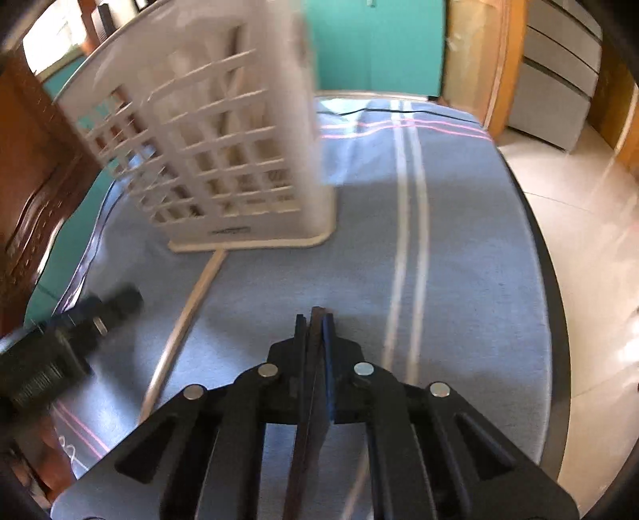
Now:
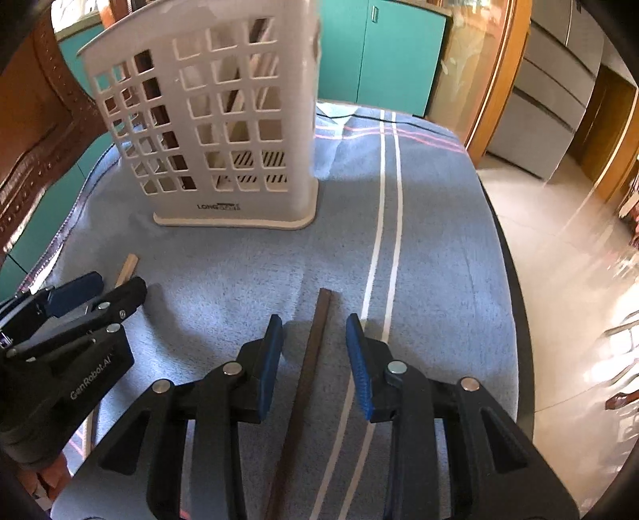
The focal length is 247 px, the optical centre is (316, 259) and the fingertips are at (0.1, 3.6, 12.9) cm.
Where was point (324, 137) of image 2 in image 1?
[335, 137]
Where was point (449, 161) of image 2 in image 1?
[473, 151]
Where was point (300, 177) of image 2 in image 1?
[307, 193]
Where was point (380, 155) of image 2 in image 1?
[396, 152]
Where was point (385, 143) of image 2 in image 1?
[402, 137]
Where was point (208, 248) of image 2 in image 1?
[225, 274]
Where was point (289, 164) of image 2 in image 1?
[294, 182]
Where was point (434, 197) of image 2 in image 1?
[460, 195]
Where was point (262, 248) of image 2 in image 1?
[280, 270]
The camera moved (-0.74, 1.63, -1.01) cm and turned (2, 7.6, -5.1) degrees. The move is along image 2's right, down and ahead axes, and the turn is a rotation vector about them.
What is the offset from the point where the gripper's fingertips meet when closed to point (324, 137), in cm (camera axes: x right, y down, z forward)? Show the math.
Match in image 1: (335, 137)
Lens distortion: too large to triangulate
Depth by eye ~ 22.4 cm
Right of the camera ~ 0.8 cm
Down from the camera ~ -12.2 cm
Offset = (right, down, depth) - fingertips = (0.8, -12.2, 22.4) - (0.1, 3.6, 12.9) = (0.7, -15.8, 9.5) cm
Would the fingertips close on that exact spot? no
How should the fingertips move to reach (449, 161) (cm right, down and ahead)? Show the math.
Match in image 1: (473, 151)
Lens distortion: too large to triangulate
Depth by eye ~ 19.7 cm
Right of the camera ~ 12.8 cm
Down from the camera ~ -9.4 cm
Offset = (right, down, depth) - fingertips = (12.8, -9.4, 19.7) - (0.1, 3.6, 12.9) = (12.7, -13.0, 6.8) cm
Would the fingertips close on that exact spot? no
